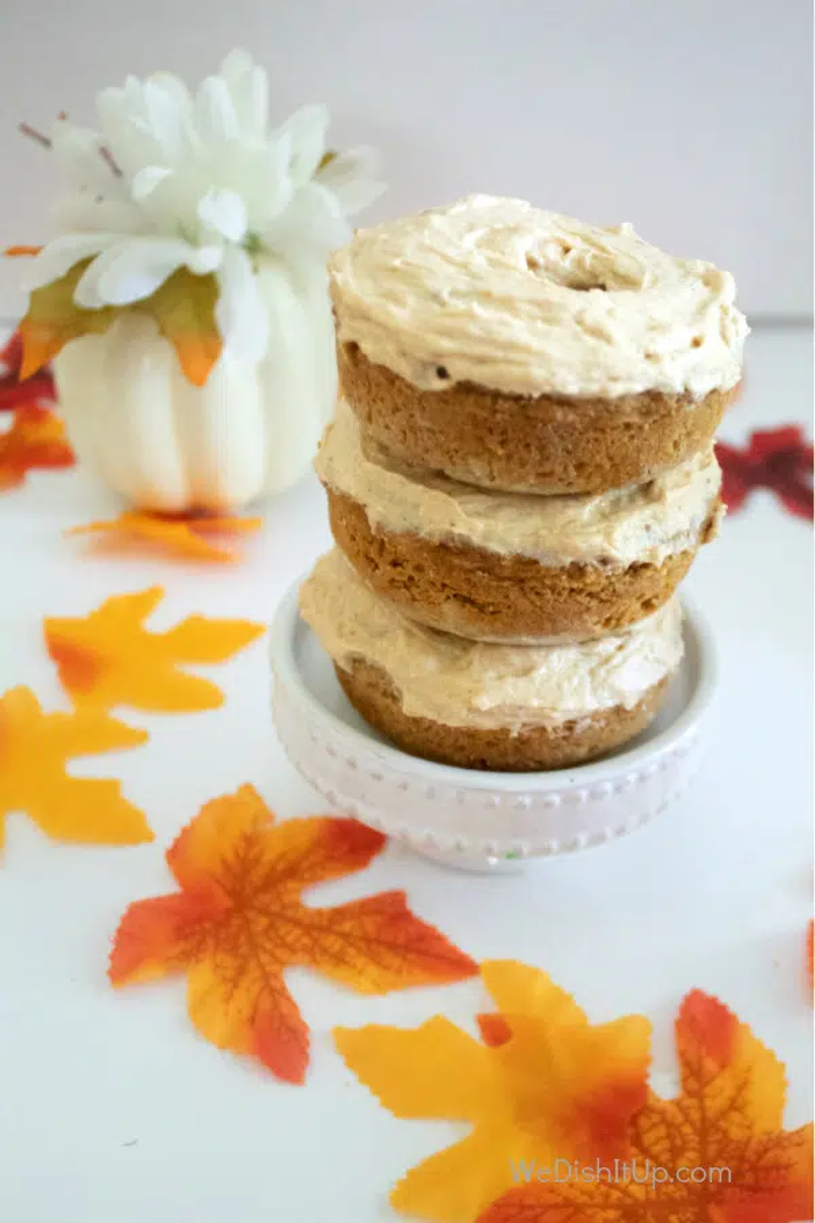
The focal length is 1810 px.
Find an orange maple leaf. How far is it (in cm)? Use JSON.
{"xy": [273, 927], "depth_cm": 38.1}
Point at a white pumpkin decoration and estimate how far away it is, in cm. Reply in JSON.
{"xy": [219, 268], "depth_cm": 48.5}
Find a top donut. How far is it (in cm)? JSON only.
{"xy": [534, 347], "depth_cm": 32.6}
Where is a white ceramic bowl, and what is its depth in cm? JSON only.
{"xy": [476, 795], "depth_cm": 36.0}
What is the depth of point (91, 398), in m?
0.508
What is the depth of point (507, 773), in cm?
36.3
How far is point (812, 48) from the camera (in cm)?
56.6
